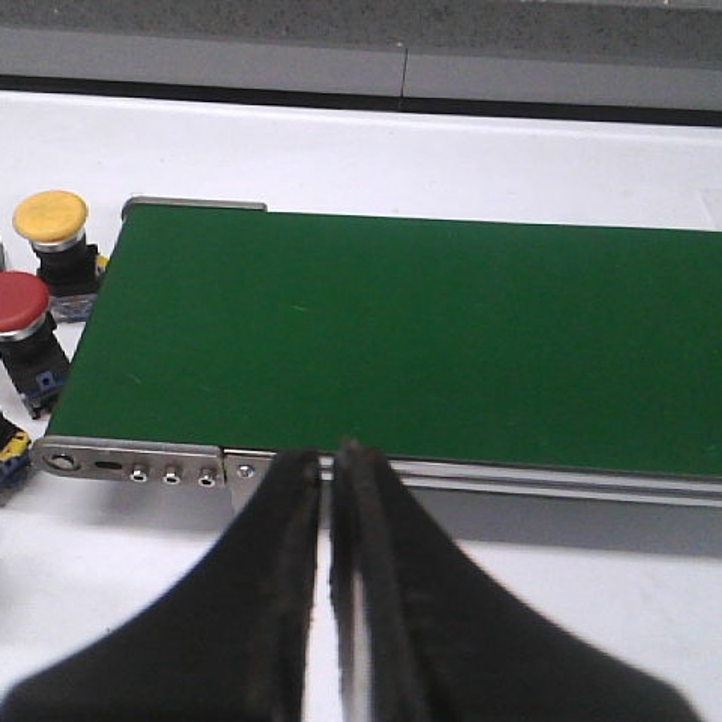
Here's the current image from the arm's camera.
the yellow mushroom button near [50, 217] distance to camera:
15.3 in.
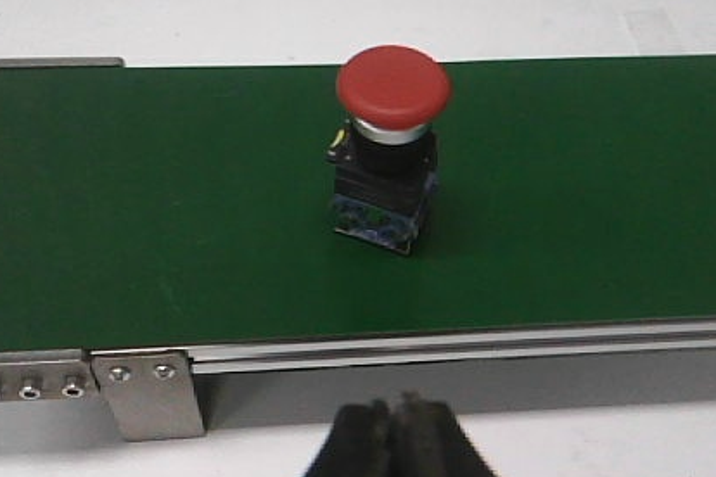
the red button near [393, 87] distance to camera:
11.1 in.
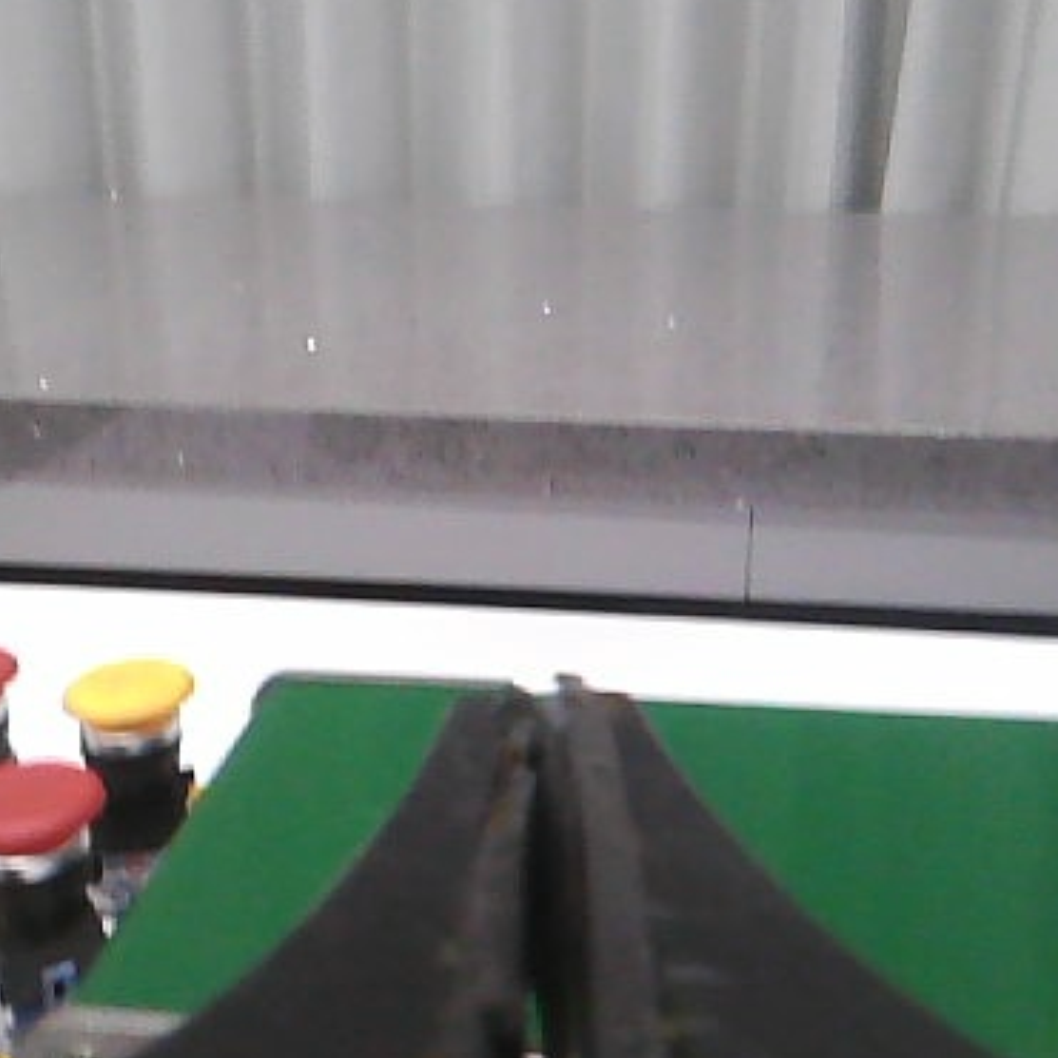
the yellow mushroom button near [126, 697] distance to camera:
16.2 in.
